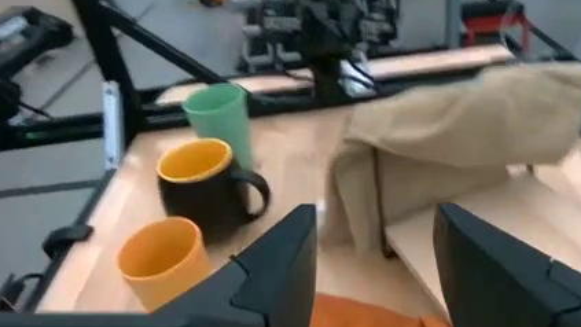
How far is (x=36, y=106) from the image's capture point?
10.402 ft

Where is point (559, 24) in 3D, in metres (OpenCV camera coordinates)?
(1.859, -0.962, 2.834)

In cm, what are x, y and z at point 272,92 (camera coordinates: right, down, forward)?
(-3.2, -13.4, 83.7)

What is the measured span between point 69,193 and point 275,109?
1755 mm

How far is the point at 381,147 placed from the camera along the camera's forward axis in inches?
15.09

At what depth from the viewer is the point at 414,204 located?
46.9cm

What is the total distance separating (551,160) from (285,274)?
465mm

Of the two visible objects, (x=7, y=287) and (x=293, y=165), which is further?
(x=293, y=165)

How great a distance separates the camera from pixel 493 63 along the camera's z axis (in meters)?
0.803

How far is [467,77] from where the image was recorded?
0.805 m

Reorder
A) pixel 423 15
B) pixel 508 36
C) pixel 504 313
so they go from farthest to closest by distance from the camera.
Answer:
pixel 423 15
pixel 508 36
pixel 504 313

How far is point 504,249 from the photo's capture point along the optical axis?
7.4 cm

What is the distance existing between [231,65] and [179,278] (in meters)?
2.718

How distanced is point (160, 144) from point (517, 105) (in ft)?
1.922

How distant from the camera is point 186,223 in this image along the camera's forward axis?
446 mm

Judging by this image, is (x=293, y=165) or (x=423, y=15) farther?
(x=423, y=15)

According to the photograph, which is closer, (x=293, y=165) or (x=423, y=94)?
(x=423, y=94)

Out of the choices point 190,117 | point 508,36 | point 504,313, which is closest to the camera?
point 504,313

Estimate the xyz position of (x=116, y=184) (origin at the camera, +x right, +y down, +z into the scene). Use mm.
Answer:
(-267, 32, 712)

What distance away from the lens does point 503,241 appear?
0.078 m

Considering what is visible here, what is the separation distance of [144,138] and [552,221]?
0.666 meters

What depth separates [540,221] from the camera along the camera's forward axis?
1.427 ft

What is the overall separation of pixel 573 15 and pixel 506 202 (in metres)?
3.209
